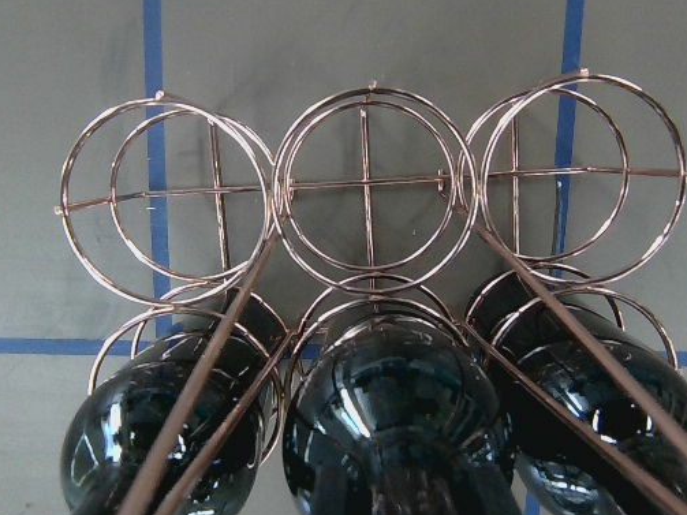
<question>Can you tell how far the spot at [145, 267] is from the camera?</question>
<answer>Around 0.386 meters.</answer>
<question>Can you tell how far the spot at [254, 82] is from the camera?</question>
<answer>Around 0.364 meters.</answer>
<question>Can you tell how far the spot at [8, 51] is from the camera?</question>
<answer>Around 0.365 meters.</answer>
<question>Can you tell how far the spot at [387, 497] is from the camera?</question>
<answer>Around 0.133 meters.</answer>
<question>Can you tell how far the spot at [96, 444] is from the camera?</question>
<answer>Around 0.227 meters.</answer>
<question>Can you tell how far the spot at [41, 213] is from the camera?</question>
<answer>Around 0.381 meters.</answer>
